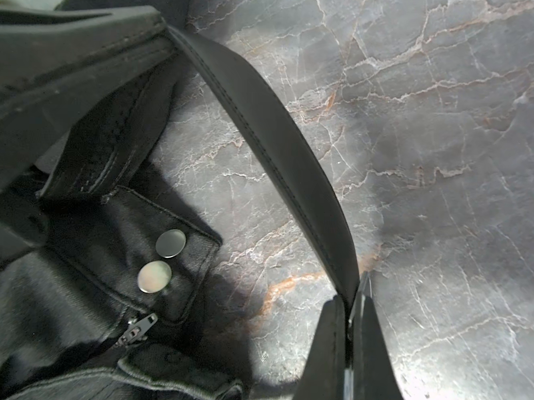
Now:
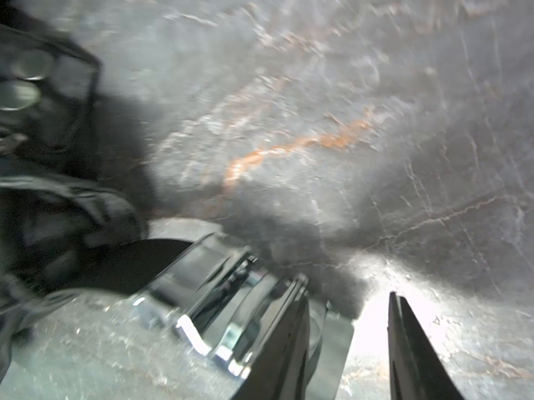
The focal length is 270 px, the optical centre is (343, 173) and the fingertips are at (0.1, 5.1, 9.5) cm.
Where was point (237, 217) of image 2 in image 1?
[274, 336]
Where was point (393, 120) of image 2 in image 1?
[397, 253]
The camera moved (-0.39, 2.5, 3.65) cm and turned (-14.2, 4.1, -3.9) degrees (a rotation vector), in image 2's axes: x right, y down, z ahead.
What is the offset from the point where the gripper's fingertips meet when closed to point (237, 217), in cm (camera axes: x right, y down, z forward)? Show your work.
Same point in image 1: (274, 336)
Lens distortion: small, but non-square pixels can throw off triangulation
Depth by eye ≈ 14.1 cm
Right of the camera = (x - centre x) · depth / focal length = (237 - 343) · 14.1 / 270 = -5.5 cm
Down from the camera = (y - centre y) · depth / focal length = (217 - 173) · 14.1 / 270 = 2.3 cm
Offset = (right, down, depth) - fingertips = (-5.5, 2.3, 14.1) - (0.1, 5.1, 9.5) = (-5.6, -2.8, 4.6) cm
Would closing now pinch that exact spot? no
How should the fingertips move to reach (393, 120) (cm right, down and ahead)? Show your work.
Same point in image 1: (397, 253)
Lens distortion: small, but non-square pixels can throw off triangulation
Depth by eye ≈ 11.0 cm
Right of the camera ≈ 2.0 cm
Down from the camera ≈ -2.0 cm
Offset = (right, down, depth) - fingertips = (2.0, -2.0, 11.0) - (0.1, 5.1, 9.5) = (1.9, -7.1, 1.5) cm
Would closing now pinch that exact spot? no
